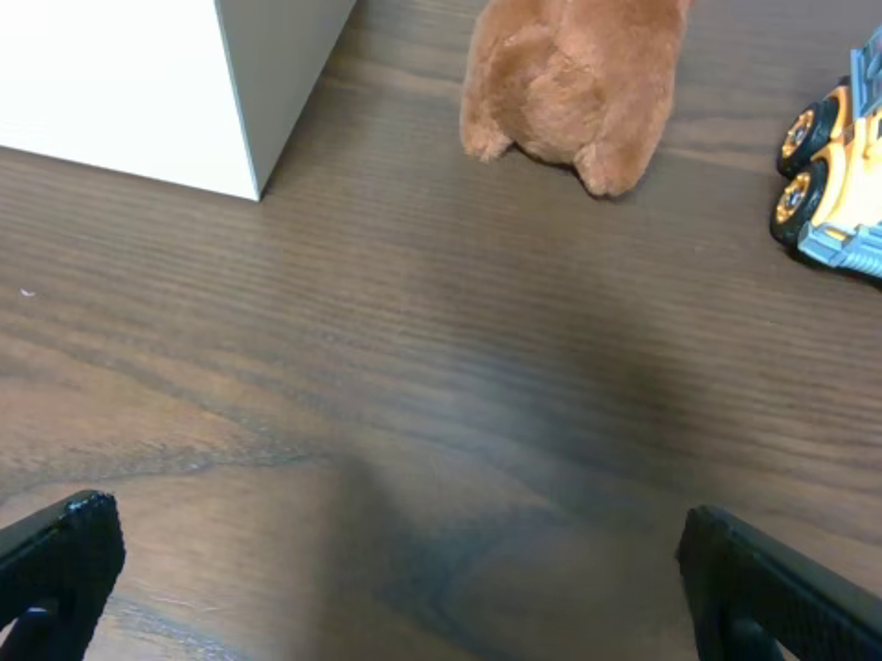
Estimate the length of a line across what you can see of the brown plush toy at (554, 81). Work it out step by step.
Physical span ≈ 8.1 cm
Edge pixels: (469, 67), (672, 102)
Span in pixels = sqrt((672 - 469)^2 + (102 - 67)^2) = 206 px
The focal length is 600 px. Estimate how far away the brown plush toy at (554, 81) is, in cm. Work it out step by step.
Distance = focal length * physical span / span in pixels = 600 * 8.1 / 206 = 23.6 cm
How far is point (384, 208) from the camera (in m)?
0.254
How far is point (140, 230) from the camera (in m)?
0.240
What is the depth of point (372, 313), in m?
0.226
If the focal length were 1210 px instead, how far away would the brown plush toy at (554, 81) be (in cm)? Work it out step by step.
Distance = focal length * physical span / span in pixels = 1210 * 8.1 / 206 = 47.6 cm
